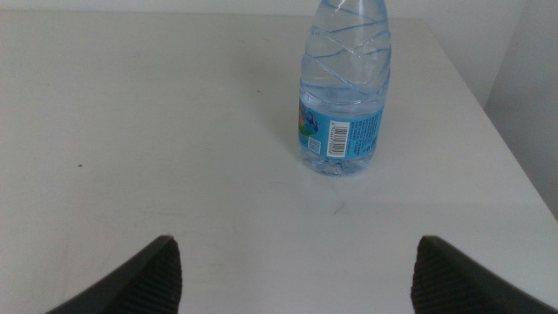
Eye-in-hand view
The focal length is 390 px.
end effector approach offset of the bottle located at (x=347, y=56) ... 15.6 centimetres.
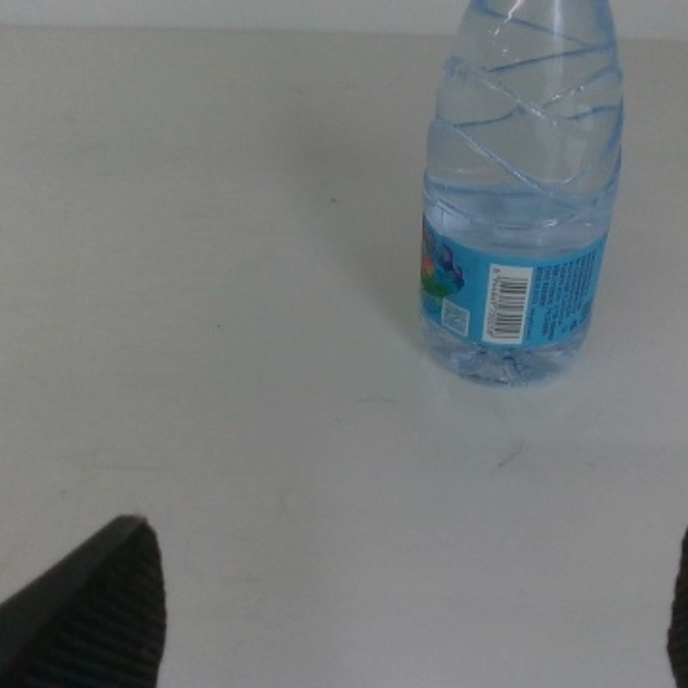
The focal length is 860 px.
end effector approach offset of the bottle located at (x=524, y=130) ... 15.7 centimetres.
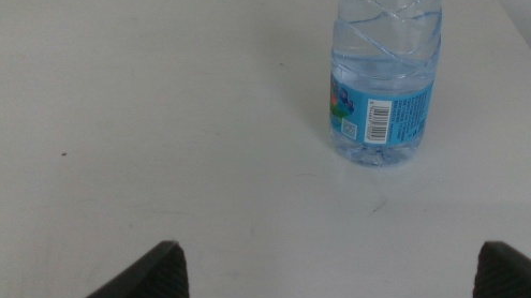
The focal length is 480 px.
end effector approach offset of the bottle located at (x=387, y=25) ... 15.9 centimetres.
